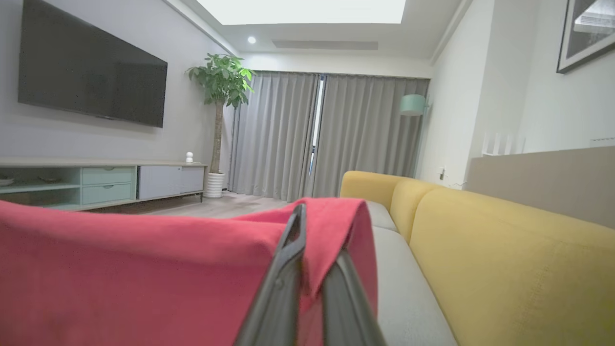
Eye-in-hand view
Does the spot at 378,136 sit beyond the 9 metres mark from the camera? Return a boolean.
False
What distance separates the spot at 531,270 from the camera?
I'd say 44.6 centimetres.
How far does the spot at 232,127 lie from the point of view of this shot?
405.9 centimetres or so.
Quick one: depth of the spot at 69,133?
Close to 191.2 centimetres.
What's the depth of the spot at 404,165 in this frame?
Approximately 343.8 centimetres.
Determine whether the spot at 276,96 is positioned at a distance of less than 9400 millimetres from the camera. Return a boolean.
True
